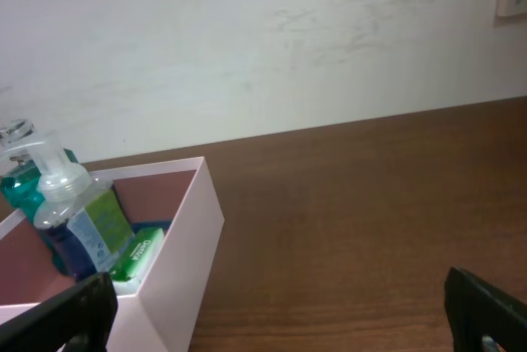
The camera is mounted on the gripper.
- The green soap packet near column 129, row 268 won't move. To reach it, does the blue mouthwash bottle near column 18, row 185 go up or down in the image?
a. up
b. down
- b
- The green soap packet is where the blue mouthwash bottle has to end up. Which way does it move, left or right?
a. right
b. left
- a
